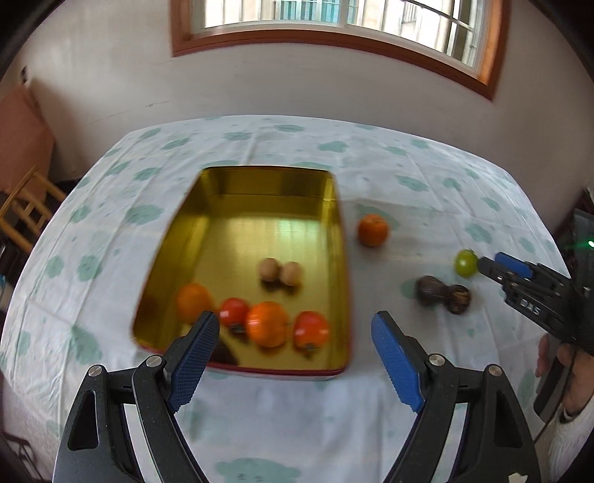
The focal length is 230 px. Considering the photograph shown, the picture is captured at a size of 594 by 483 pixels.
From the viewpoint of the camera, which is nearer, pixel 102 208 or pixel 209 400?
pixel 209 400

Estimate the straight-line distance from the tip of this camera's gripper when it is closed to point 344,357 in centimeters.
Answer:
5.8

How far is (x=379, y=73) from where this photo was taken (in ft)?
2.292

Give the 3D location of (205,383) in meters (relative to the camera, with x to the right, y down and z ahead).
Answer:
(-0.079, 0.115, 0.166)

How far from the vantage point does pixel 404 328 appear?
0.206 meters

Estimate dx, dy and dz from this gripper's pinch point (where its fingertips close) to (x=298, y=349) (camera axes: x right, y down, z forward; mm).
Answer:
(3, 51, 62)

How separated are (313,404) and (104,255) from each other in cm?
31.8

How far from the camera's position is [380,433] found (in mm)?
142

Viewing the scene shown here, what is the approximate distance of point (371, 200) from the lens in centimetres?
32.4

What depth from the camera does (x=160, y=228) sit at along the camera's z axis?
0.892 ft

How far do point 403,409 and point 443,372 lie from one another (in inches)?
5.68

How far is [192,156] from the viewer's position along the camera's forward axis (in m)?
0.388

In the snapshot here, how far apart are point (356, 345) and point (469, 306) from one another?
0.164 meters

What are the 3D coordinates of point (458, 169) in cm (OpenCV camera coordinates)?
(40.9, -20.7, 43.9)

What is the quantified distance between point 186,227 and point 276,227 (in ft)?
0.362

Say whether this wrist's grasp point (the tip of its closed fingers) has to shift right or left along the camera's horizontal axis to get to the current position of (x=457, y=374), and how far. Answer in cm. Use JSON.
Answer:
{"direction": "right", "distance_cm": 5.9}

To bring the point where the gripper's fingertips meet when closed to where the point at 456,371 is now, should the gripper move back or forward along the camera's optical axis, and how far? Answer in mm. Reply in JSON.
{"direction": "back", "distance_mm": 70}

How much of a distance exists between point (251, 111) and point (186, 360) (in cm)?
110.4

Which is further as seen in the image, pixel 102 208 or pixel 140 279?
pixel 102 208

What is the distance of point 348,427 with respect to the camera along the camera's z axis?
0.148 meters

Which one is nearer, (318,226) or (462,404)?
(462,404)

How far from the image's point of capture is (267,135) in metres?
0.445

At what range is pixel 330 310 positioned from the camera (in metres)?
0.218

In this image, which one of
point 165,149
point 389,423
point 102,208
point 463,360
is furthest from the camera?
point 165,149

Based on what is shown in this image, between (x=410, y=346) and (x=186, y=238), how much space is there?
0.825 feet

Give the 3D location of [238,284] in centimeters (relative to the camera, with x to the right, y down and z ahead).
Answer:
(-5.9, 3.3, 23.0)

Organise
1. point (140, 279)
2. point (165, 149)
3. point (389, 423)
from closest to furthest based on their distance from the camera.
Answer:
point (389, 423) → point (140, 279) → point (165, 149)
